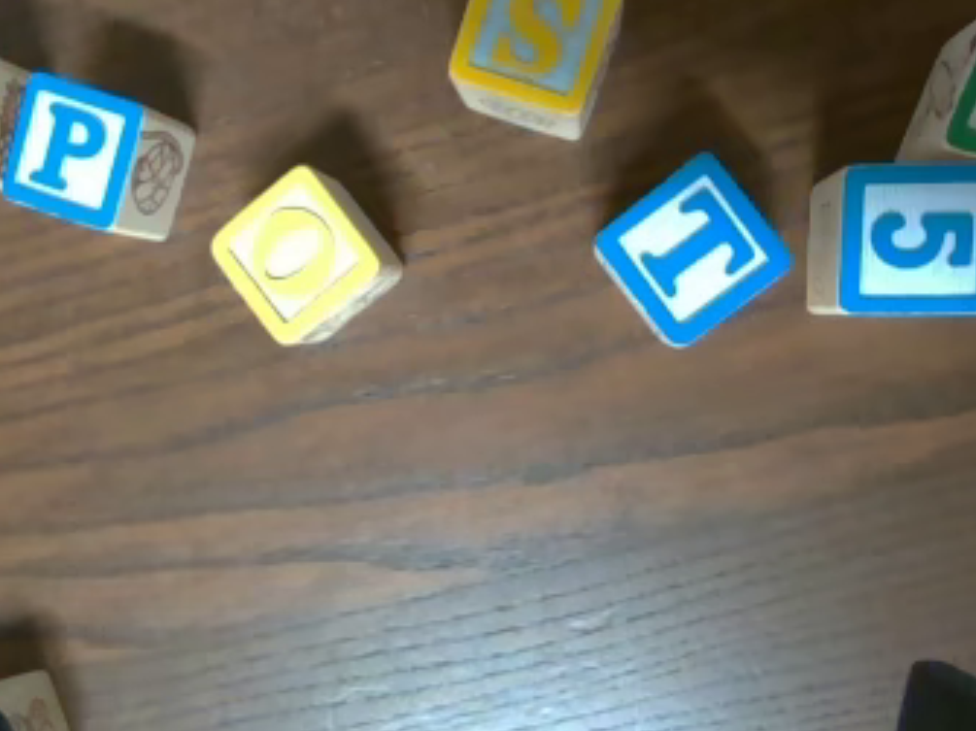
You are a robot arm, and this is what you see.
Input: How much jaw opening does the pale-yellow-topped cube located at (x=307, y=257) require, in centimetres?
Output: 3.2 centimetres
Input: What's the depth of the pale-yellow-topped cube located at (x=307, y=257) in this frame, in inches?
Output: 8.2 inches
